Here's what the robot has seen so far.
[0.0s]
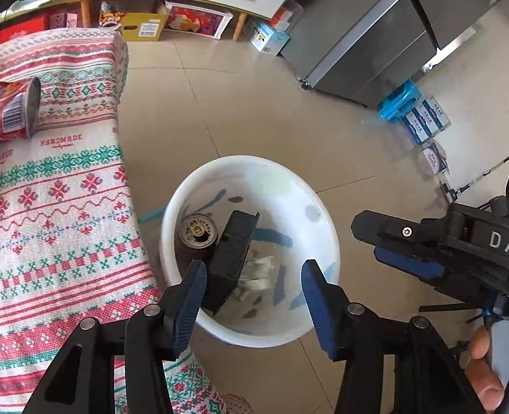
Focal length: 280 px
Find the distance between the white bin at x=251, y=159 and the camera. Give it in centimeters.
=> 24.3 centimetres
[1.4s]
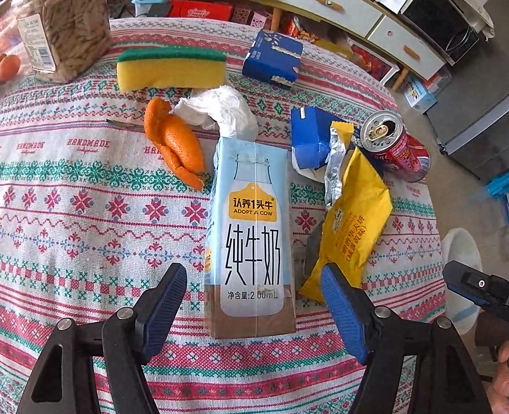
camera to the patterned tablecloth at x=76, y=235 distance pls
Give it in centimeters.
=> 12.1 centimetres
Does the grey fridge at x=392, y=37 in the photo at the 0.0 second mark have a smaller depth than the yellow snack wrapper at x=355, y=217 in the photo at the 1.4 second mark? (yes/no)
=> no
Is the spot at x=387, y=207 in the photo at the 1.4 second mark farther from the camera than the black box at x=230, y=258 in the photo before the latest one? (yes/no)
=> no
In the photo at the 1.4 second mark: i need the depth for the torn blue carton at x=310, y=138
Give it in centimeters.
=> 18.3 centimetres
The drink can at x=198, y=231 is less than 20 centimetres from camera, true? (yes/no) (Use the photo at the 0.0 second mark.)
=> no
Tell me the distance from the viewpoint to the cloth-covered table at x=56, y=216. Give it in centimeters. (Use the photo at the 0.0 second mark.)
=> 12.0 centimetres
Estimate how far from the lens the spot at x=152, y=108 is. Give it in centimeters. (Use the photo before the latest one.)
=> 58.5 centimetres
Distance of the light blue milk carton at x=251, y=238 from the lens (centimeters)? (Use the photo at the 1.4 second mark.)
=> 12.3 centimetres
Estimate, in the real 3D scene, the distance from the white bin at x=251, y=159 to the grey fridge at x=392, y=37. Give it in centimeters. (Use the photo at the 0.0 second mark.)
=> 120.2 centimetres
